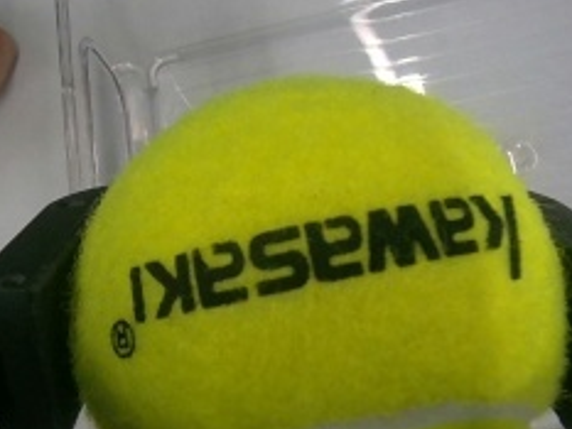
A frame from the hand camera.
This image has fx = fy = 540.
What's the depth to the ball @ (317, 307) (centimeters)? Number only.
5.9

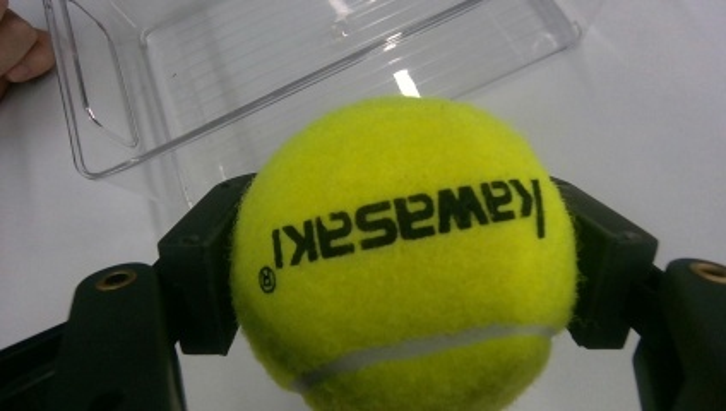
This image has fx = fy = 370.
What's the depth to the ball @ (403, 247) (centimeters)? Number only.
5.9

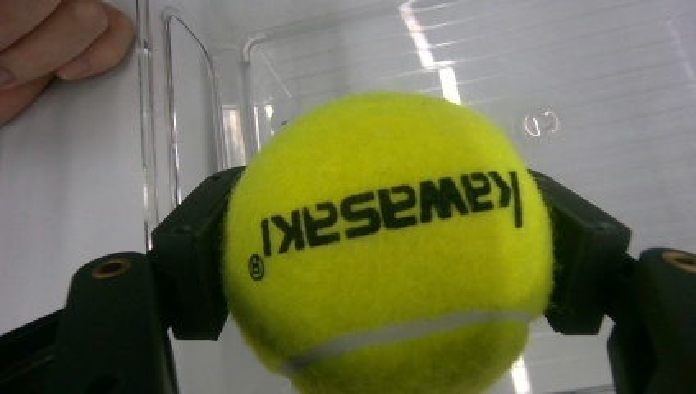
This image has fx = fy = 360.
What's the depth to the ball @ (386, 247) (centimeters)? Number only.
5.9

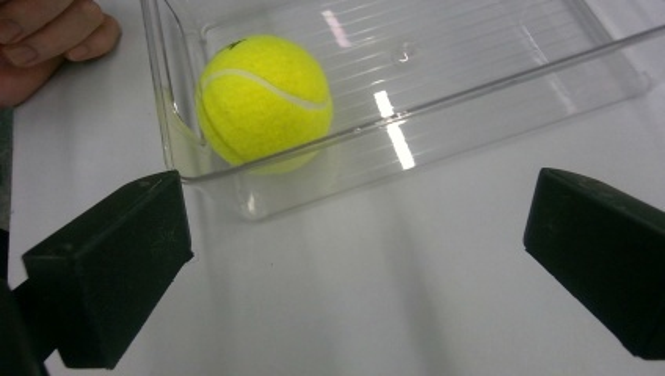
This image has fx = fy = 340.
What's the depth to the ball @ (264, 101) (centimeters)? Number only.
14.5

